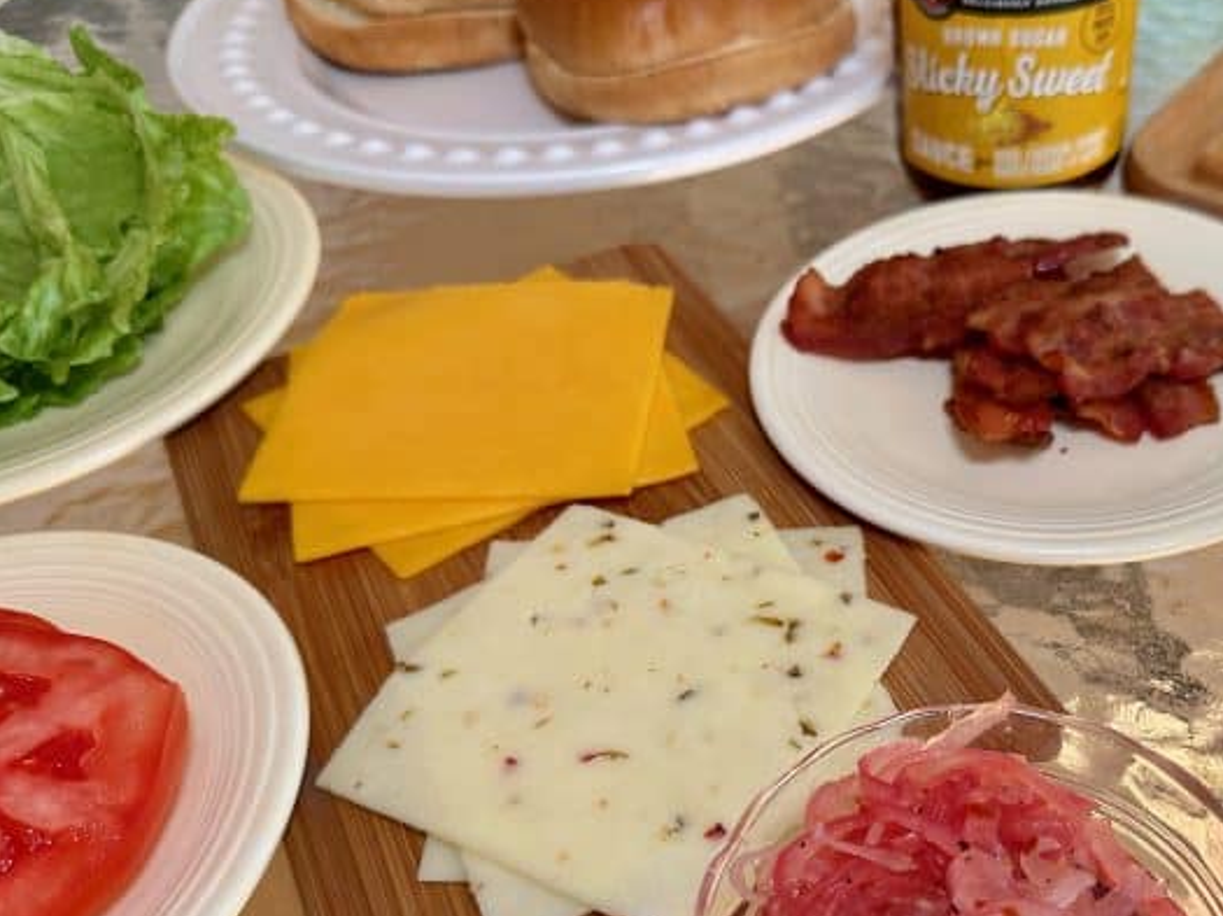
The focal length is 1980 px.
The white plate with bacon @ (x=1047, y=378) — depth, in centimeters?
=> 48.9 cm
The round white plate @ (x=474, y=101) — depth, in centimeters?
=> 66.0 cm
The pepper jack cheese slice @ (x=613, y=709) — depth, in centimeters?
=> 42.9 cm
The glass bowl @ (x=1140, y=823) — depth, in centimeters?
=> 39.2 cm
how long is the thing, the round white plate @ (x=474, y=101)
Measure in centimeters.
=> 22.6 cm
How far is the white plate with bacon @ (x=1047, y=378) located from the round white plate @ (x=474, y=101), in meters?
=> 0.270 m
